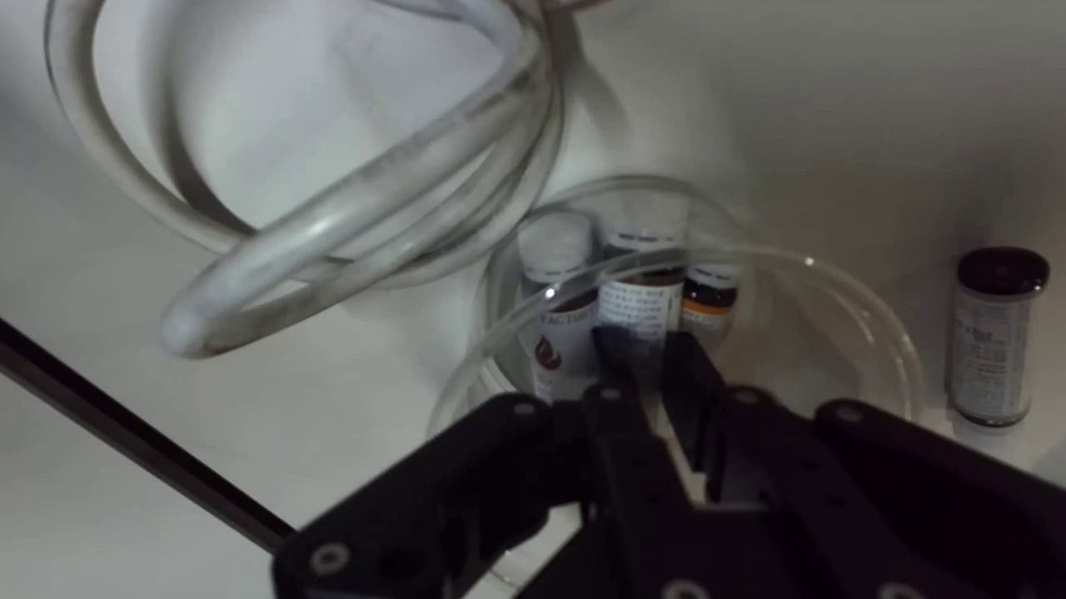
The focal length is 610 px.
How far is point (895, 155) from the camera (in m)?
0.187
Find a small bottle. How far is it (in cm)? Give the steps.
Position in the image: (709, 302)
Endpoints: (682, 306), (732, 311)
Size in the image = sqrt((732 - 682)**2 + (311 - 306)**2) = 50 px
Actual size ~ 1.4 cm
Distance from the camera = focal length * actual size / size in the image = 610 * 1.4 / 50 = 17.1 cm
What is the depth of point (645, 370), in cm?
16.5
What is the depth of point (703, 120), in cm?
17.7
